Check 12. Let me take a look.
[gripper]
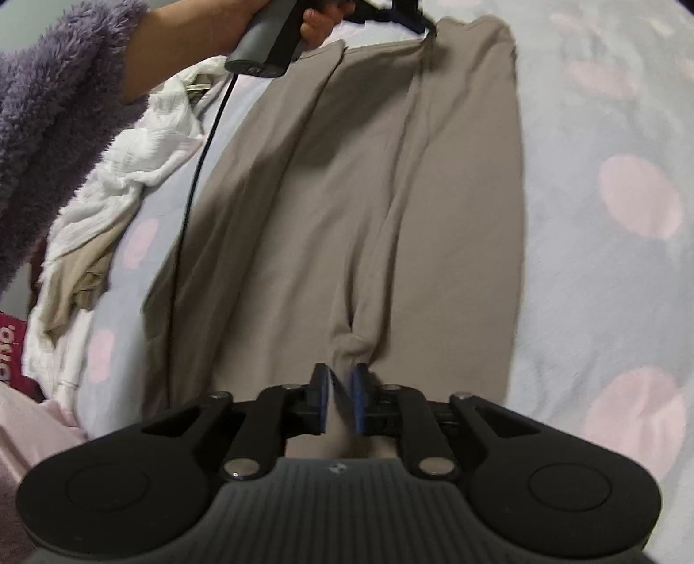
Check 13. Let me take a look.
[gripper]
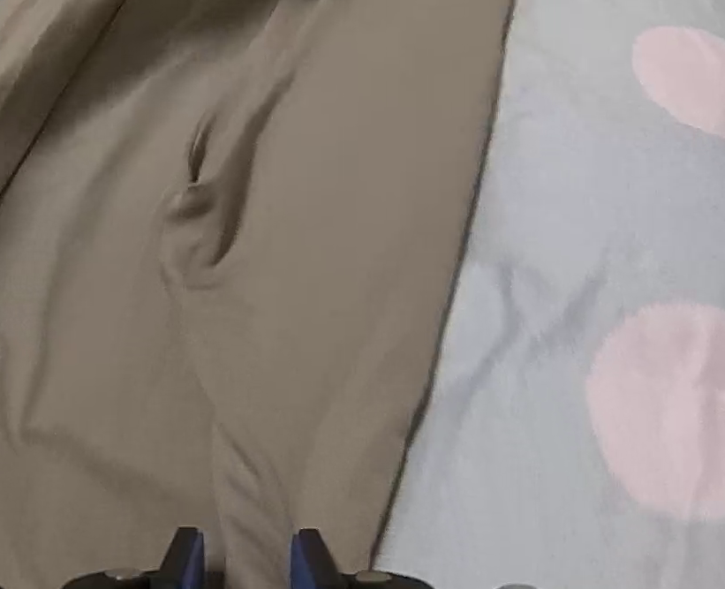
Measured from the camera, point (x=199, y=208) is 9.1 inches away.
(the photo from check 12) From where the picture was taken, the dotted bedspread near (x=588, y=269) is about 5.9 inches away.
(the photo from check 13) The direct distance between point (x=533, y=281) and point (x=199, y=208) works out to 4.6 inches.
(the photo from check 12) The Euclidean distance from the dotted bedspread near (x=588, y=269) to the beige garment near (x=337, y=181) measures 7.2 inches.
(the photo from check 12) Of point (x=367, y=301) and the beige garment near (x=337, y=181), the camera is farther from the beige garment near (x=337, y=181).
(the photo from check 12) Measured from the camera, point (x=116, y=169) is 14.4 inches away.
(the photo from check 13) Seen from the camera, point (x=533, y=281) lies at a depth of 8.1 inches.
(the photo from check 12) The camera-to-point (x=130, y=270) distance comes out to 13.3 inches.
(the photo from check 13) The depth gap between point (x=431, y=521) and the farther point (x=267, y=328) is 1.3 inches.
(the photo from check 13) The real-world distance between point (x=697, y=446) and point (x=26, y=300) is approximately 9.1 inches.
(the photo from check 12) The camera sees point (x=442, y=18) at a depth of 11.9 inches.
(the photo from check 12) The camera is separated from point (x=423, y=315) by 7.0 inches.
